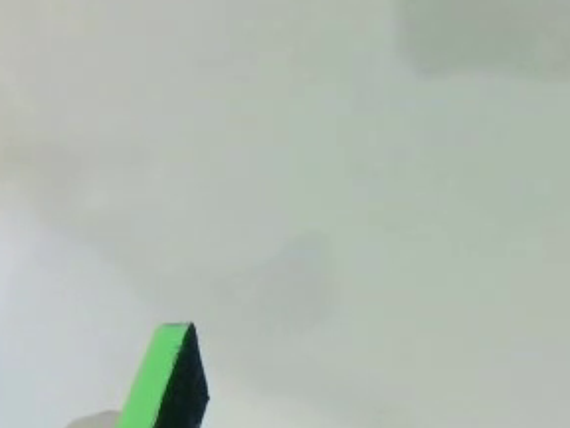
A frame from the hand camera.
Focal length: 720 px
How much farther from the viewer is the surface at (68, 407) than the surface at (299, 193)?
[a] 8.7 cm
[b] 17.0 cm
[b] 17.0 cm
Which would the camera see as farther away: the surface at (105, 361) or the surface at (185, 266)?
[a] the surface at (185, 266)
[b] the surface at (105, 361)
[b] the surface at (105, 361)
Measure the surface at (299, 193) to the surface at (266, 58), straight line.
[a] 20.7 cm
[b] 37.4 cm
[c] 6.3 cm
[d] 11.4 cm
[c] 6.3 cm
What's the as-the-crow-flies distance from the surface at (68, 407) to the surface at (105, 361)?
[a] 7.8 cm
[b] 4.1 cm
[a] 7.8 cm
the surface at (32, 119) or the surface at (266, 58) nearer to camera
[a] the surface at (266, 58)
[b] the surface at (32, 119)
[a] the surface at (266, 58)
